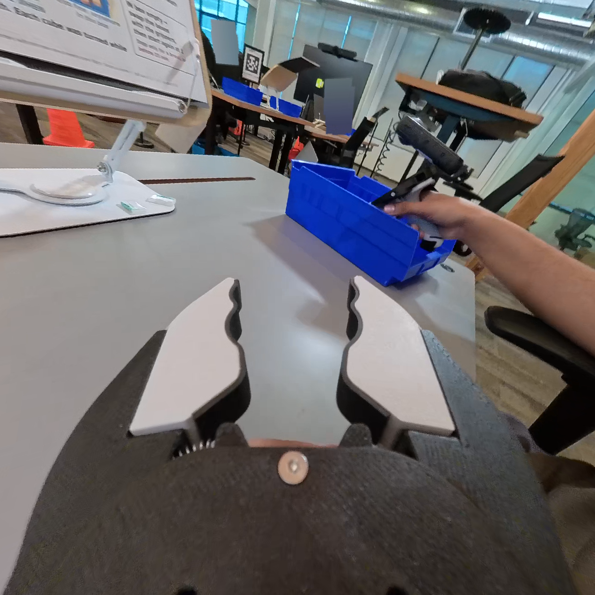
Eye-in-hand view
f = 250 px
Estimate how far from the lens the spot at pixel (x=194, y=156) is.

~66.0 cm

Estimate how far from the lens the spot at pixel (x=528, y=3) is.

~327.1 cm

Estimate how far from the lens the spot at pixel (x=99, y=399) is.

~6.7 cm

Estimate how far from the lens the spot at pixel (x=573, y=304) is.

~31.4 cm

Estimate how far from the lens the spot at pixel (x=442, y=98) is.

~135.5 cm

Estimate how far from the lens the spot at pixel (x=176, y=554) is.

~4.0 cm

Estimate depth: the spot at pixel (x=27, y=479).

~12.7 cm

